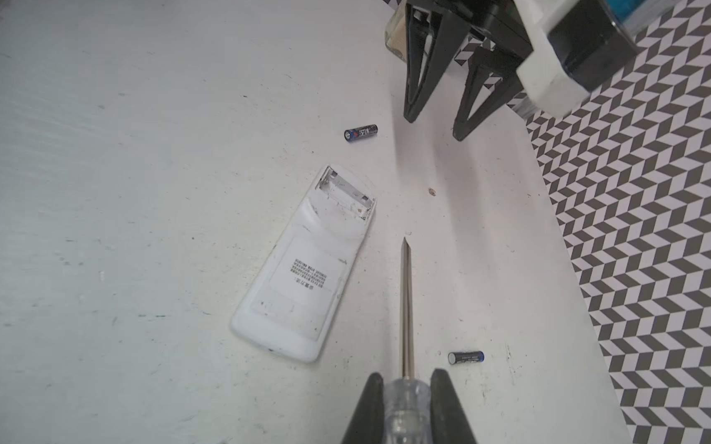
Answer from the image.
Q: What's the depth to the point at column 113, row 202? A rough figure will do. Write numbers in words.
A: Eighteen centimetres
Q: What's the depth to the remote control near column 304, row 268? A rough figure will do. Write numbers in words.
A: Twenty-one centimetres
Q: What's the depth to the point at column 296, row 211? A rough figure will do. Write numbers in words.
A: Twenty-three centimetres
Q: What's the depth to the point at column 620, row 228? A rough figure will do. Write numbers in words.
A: Forty-four centimetres
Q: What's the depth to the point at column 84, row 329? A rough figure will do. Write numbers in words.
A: Fifteen centimetres
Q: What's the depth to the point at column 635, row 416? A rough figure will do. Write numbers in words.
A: Thirty-six centimetres
